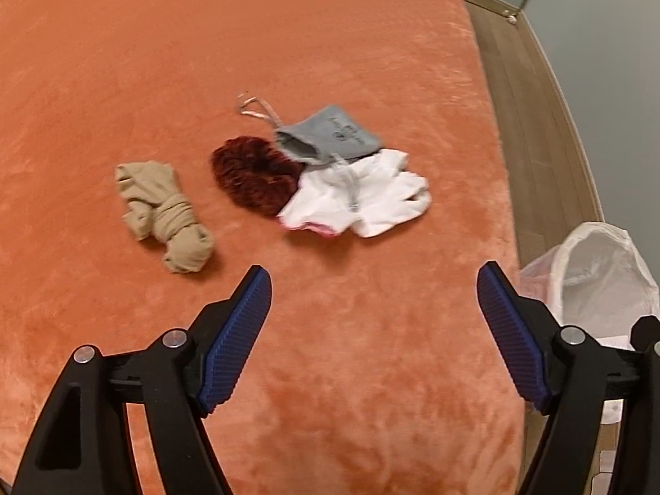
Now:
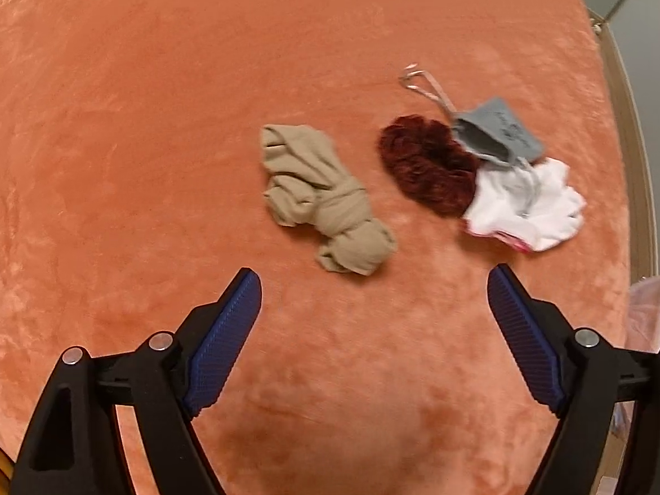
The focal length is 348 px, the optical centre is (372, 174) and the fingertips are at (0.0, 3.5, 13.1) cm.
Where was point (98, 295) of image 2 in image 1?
[26, 309]
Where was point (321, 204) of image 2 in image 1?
[155, 219]
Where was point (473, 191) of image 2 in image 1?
[291, 192]
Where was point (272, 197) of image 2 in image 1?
[127, 219]
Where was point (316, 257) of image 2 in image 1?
[163, 262]
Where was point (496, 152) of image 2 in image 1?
[312, 154]
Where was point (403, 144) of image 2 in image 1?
[224, 162]
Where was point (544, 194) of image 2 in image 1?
[369, 184]
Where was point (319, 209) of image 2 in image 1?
[154, 223]
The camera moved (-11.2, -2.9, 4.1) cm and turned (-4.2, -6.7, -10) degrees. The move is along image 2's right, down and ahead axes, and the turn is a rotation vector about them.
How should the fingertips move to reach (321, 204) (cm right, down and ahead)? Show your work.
Match in image 1: (155, 219)
Lens distortion: too large to triangulate
Depth ≈ 21.0 cm
Right of the camera = (x - centre x) · depth / focal length = (321 - 372) · 21.0 / 348 = -3.1 cm
Down from the camera = (y - centre y) · depth / focal length = (204 - 174) · 21.0 / 348 = 1.8 cm
Offset = (right, down, depth) - fingertips = (-3.1, 1.8, 21.0) - (0.0, 3.5, 13.1) = (-3.1, -1.7, 7.9) cm
Would closing now pinch that exact spot? no
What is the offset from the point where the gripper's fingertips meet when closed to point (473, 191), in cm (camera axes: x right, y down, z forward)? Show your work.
Match in image 1: (291, 192)
Lens distortion: small
Without the rotation = (291, 192) rotated by (4.2, 6.7, 10) degrees = (333, 156)
Shift in x = 333 - 473 = -140 px
Pixels from centre = 333 - 372 = -39 px
Depth = (focal length · move right - pixels from centre · move ahead) / shift = (348 · (-11.2) - (-39) · 4.1) / (-140) = (-3897.6 - (-159.9)) / (-140) = -3737.7 / (-140) = 26.7 cm
Right of the camera ≈ 8.0 cm
Down from the camera ≈ 1.4 cm
Offset = (right, down, depth) - fingertips = (8.0, 1.4, 26.7) - (0.0, 3.5, 13.1) = (8.0, -2.1, 13.6) cm
Would closing now pinch that exact spot? no
